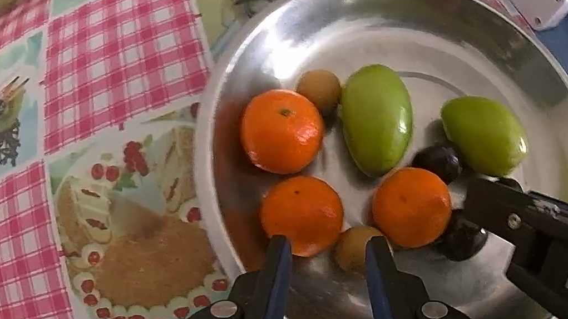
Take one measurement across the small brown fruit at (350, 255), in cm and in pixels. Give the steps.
Physical size ~ 2.2 cm
Endpoints: (343, 271), (363, 226)
Size in the image = sqrt((363 - 343)**2 + (271 - 226)**2) = 49 px
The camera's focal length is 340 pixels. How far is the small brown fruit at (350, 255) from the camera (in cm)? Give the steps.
Depth = focal length * physical size / size in the image = 340 * 2.2 / 49 = 15.3 cm
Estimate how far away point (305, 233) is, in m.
0.14
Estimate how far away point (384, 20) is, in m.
0.21
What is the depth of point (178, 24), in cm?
20.3
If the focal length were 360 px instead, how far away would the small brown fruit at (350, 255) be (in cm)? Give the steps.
Depth = focal length * physical size / size in the image = 360 * 2.2 / 49 = 16.2 cm
